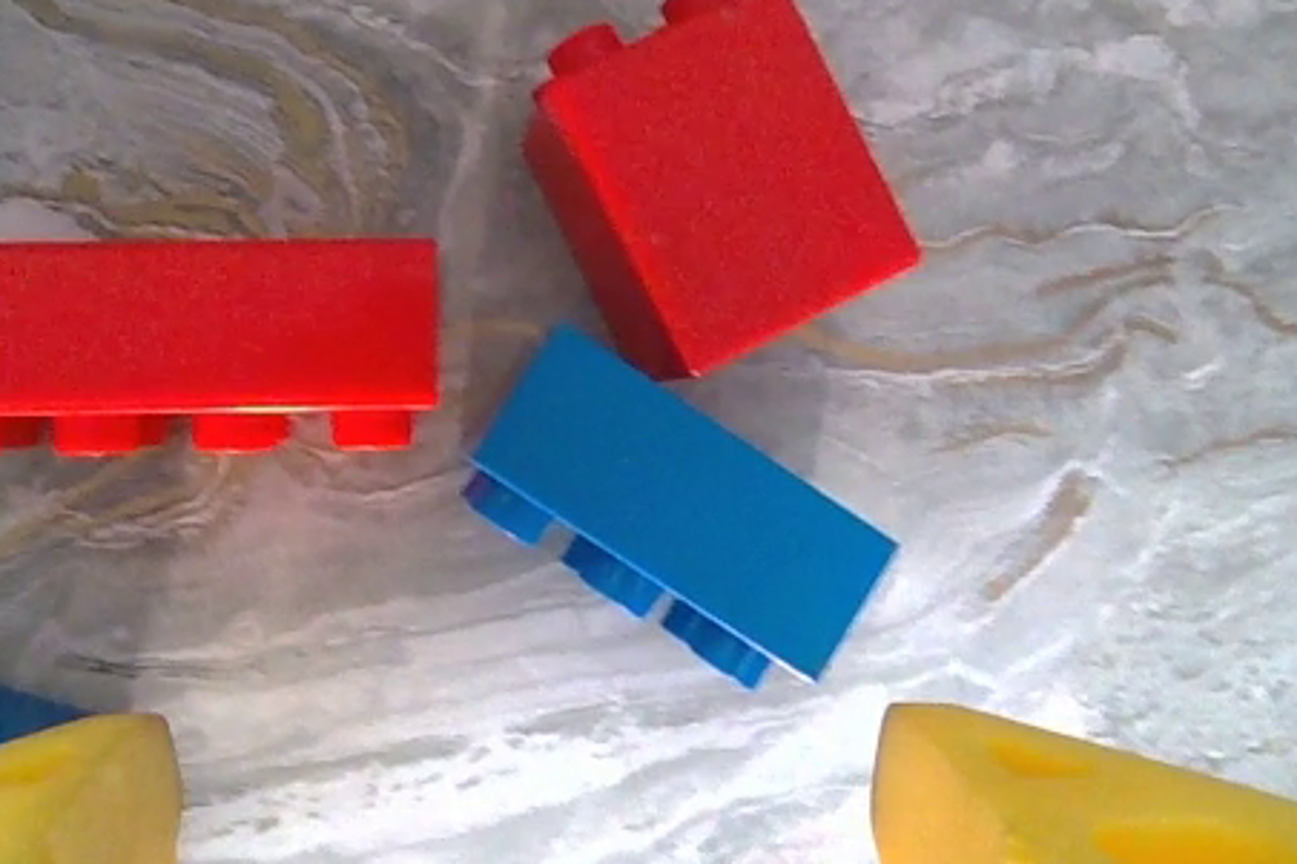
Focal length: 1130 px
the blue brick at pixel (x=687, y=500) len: 4.7 cm
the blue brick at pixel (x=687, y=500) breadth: 2.4 cm
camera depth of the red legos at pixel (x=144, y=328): 12.4 cm
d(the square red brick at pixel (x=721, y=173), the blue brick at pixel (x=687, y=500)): 3.8 cm
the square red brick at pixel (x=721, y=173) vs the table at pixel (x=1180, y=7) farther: the table
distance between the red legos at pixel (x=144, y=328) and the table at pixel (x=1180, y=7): 16.0 cm
